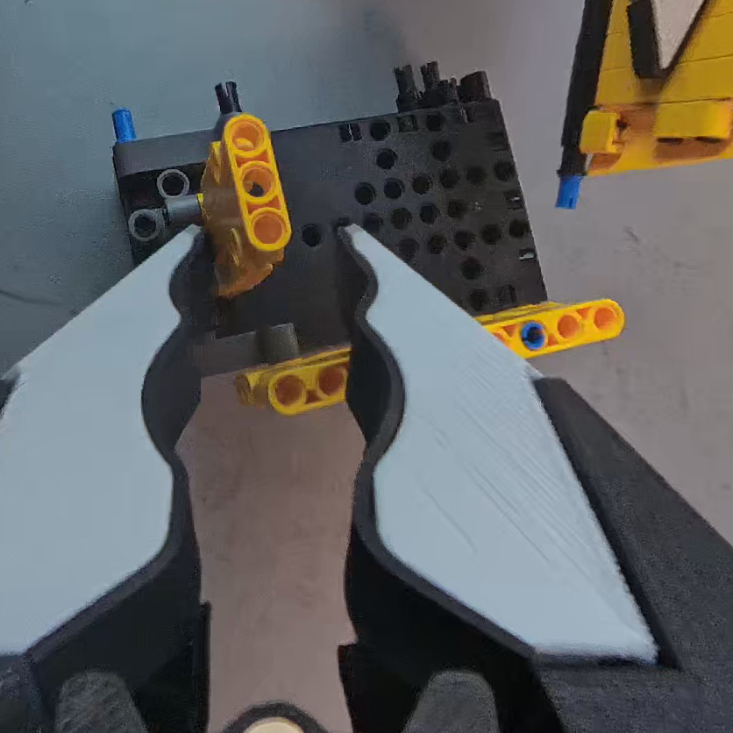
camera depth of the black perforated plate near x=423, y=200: 16.1 centimetres
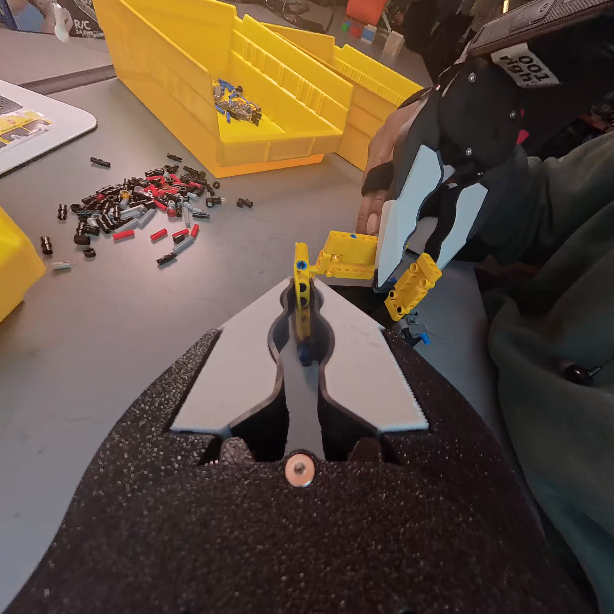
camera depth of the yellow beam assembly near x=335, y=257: 19.6 centimetres
